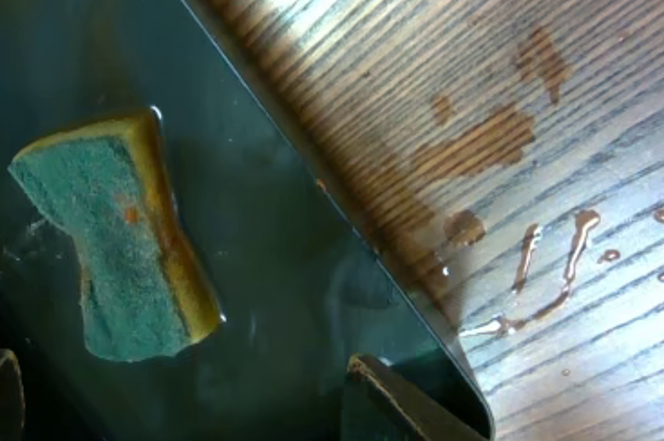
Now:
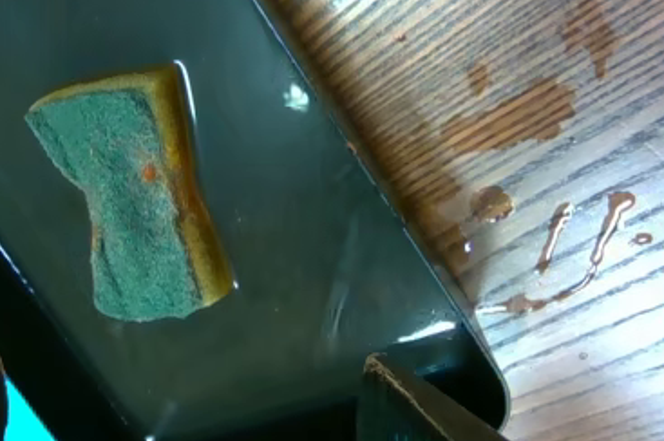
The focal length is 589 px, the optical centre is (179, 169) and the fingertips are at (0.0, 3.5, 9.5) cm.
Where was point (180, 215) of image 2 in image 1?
[163, 254]
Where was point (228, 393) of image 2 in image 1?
[222, 428]
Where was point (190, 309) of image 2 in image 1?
[179, 347]
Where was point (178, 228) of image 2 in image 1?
[162, 267]
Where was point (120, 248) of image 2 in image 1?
[107, 290]
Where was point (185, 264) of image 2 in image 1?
[171, 302]
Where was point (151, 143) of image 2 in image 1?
[131, 187]
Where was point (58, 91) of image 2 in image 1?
[40, 141]
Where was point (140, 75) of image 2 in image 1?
[118, 121]
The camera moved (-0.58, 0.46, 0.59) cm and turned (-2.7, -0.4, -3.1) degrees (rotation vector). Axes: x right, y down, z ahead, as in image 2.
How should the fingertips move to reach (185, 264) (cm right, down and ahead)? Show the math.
Match in image 1: (171, 302)
Lens distortion: small
With the camera's turn undone = (171, 302) rotated by (2.7, 0.4, 3.1) degrees = (169, 273)
Shift in x = 169 − 185 = -16 px
Pixels from centre = 169 − 179 = -10 px
Depth = (focal length × move right − pixels from centre × move ahead) / shift = (589 × (-0.58) − (-10) × 0.59) / (-16) = (-341.62 − (-5.9)) / (-16) = -335.72 / (-16) = 21.0 cm
Right of the camera = (x − centre x) × depth / focal length = (185 − 179) × 21.0 / 589 = 0.2 cm
Down from the camera = (y − centre y) × depth / focal length = (264 − 169) × 21.0 / 589 = 3.4 cm
From the fingertips = (right, down, depth) − fingertips = (0.2, 3.4, 21.0) − (0.0, 3.5, 9.5) = (0.2, -0.1, 11.5) cm
Between the fingers? no
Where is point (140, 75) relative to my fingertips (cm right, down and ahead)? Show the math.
Match in image 1: (118, 121)
Lens distortion: small
With the camera's turn undone = (118, 121) rotated by (2.7, 0.4, 3.1) degrees = (125, 90)
Shift in x = 125 − 140 = -15 px
Pixels from centre = 125 − 179 = -54 px
Depth = (focal length × move right − pixels from centre × move ahead) / shift = (589 × (-0.58) − (-54) × 0.59) / (-15) = (-341.62 − (-31.86)) / (-15) = -309.76 / (-15) = 20.7 cm
Right of the camera = (x − centre x) × depth / focal length = (140 − 179) × 20.7 / 589 = -1.4 cm
Down from the camera = (y − centre y) × depth / focal length = (75 − 169) × 20.7 / 589 = -3.3 cm
From the fingertips = (right, down, depth) − fingertips = (-1.4, -3.3, 20.7) − (0.0, 3.5, 9.5) = (-1.4, -6.8, 11.2) cm
Between the fingers? no
